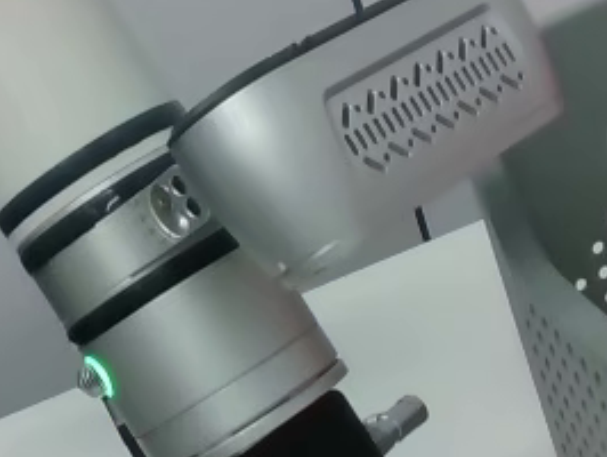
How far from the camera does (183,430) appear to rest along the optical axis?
0.346 meters

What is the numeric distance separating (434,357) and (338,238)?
38.6cm

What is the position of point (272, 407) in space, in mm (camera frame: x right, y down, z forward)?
(-8, 45, 344)

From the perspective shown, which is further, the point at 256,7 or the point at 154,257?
the point at 256,7

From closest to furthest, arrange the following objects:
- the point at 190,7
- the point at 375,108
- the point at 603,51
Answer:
the point at 375,108 < the point at 603,51 < the point at 190,7

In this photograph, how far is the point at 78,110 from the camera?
0.355 metres

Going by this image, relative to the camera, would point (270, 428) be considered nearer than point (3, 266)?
Yes

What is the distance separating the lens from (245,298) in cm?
35.0

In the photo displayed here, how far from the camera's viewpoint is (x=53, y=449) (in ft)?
2.403

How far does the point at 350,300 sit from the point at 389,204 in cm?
45.9

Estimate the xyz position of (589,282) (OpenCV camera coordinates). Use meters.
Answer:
(0.106, 0.021, 0.531)

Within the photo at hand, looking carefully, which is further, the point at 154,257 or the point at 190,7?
the point at 190,7

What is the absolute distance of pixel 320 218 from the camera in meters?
0.318

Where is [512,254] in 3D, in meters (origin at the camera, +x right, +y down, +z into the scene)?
(0.061, 0.008, 0.415)

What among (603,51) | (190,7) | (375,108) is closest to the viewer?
(375,108)

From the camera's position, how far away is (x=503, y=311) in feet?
2.361

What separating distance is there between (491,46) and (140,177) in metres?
0.091

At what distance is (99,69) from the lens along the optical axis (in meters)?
0.363

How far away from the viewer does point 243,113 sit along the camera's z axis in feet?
1.046

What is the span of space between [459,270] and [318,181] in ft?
1.521

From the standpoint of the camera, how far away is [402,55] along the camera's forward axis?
329mm

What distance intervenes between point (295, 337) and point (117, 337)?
46mm

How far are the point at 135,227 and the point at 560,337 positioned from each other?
5.49 inches
